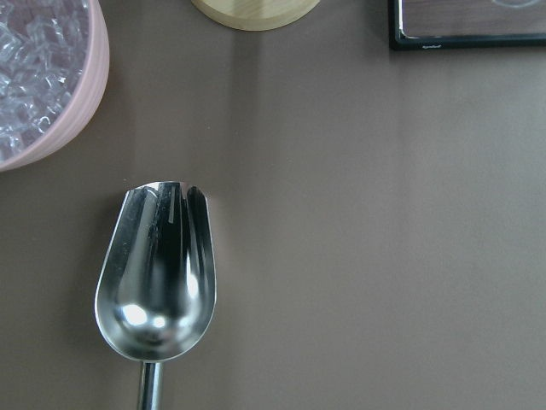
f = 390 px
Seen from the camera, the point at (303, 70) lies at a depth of 0.35 meters.
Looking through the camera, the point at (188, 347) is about 0.31 meters away.
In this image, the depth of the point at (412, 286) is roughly 0.35 meters.
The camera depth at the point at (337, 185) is 0.35 meters.
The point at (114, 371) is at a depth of 0.36 meters.
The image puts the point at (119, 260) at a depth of 0.33 meters.
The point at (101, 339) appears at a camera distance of 0.36 meters.
